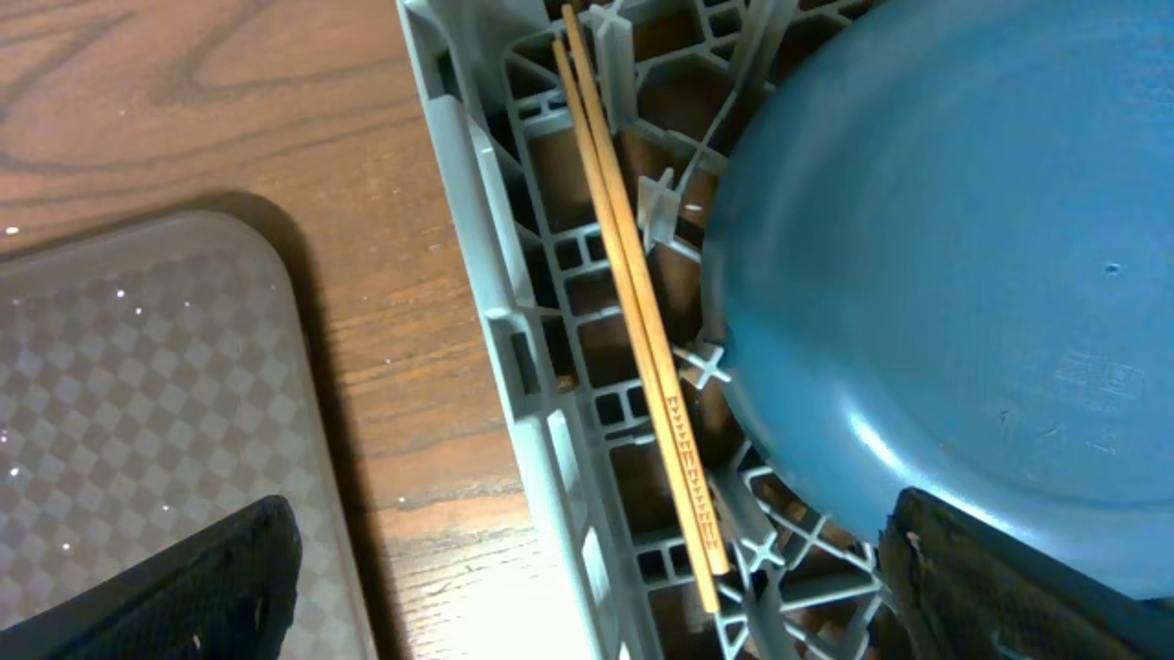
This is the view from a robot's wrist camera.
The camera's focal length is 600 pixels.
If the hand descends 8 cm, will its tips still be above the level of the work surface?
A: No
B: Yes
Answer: B
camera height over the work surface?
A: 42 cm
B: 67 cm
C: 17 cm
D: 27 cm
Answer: D
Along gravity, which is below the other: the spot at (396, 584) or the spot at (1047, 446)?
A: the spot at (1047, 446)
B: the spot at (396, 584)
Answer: B
